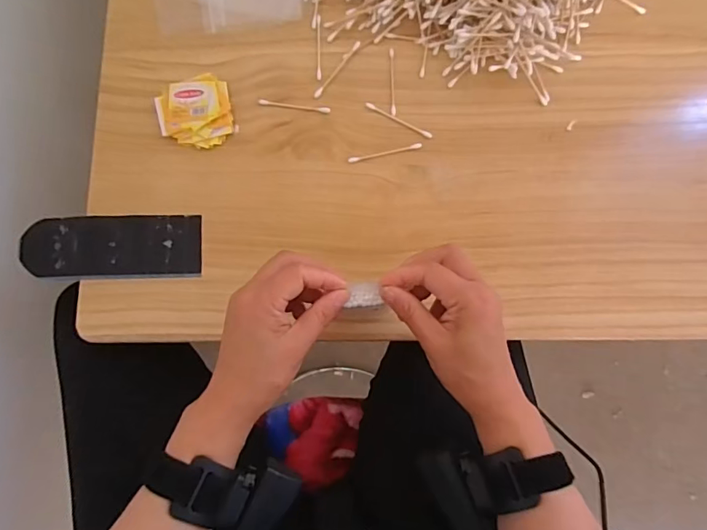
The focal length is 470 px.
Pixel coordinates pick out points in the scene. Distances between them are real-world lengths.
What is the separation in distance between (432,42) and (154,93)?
0.283m

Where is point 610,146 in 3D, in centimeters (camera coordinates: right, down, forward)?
(25.0, -11.5, 45.5)

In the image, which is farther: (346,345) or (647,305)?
(346,345)

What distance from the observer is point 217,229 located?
443 millimetres

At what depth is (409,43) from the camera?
471 mm

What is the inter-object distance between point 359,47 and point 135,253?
0.299 m

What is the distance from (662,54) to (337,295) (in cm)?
42.3

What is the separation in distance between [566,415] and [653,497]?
219 millimetres

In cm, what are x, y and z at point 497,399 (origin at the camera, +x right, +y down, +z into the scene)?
(9.4, 8.8, 30.5)

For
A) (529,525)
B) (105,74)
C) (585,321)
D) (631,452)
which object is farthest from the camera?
(631,452)

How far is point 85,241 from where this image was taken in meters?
0.446

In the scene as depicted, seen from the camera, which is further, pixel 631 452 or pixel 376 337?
pixel 631 452

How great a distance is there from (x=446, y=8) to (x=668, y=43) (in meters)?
0.234

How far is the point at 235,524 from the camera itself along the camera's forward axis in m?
0.312

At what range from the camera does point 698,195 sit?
0.448 meters

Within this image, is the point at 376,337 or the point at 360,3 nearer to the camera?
the point at 376,337

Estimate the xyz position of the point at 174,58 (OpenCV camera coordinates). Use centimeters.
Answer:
(-18.2, -21.0, 47.6)

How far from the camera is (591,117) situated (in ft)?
1.506

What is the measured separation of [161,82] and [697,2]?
0.555 metres

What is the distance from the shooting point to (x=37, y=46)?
633 mm

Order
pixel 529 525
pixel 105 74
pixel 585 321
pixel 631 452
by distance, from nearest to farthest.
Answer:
pixel 529 525 < pixel 585 321 < pixel 105 74 < pixel 631 452

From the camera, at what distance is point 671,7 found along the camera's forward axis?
481 mm

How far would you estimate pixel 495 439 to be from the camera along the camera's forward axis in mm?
310
